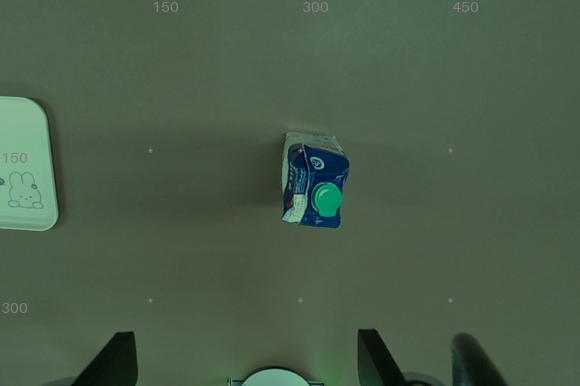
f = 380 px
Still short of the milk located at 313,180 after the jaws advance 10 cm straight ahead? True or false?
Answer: true
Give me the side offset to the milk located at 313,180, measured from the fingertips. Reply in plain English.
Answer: To be in line with the milk located at 313,180, the fingertips should slide 5.7 cm right.
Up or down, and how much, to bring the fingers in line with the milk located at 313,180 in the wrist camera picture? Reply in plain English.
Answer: Looking through the wrist camera, the vertical separation between the gripper's forward line and the milk located at 313,180 is 5.2 cm up.
